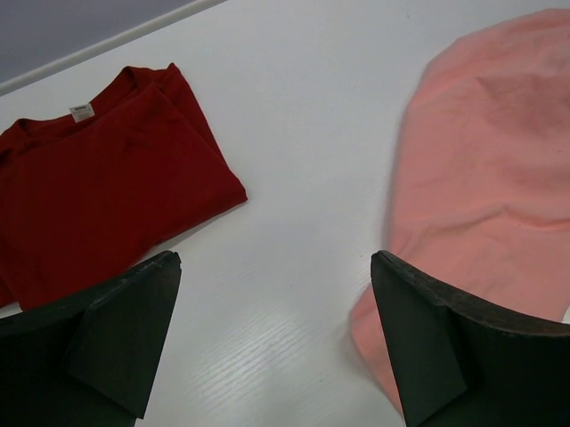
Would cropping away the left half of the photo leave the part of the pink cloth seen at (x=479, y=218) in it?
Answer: Yes.
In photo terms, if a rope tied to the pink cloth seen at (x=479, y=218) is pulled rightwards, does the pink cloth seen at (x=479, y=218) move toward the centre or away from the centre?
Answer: Away from the centre.
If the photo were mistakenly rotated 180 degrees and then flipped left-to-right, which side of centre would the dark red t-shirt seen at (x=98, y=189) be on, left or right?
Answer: Left.
